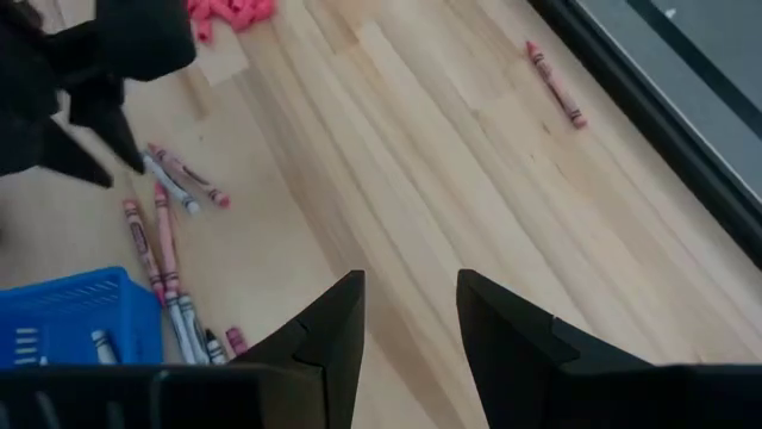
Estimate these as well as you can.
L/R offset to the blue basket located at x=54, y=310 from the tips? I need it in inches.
Left 9.4 in.
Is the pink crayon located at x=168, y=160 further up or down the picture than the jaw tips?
Up.
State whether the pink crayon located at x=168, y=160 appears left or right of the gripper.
Left.
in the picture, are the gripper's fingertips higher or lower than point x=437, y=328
Higher.
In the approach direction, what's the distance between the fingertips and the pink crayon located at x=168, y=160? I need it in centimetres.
Around 22.2 cm.
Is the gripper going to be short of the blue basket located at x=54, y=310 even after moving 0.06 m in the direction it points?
Yes.
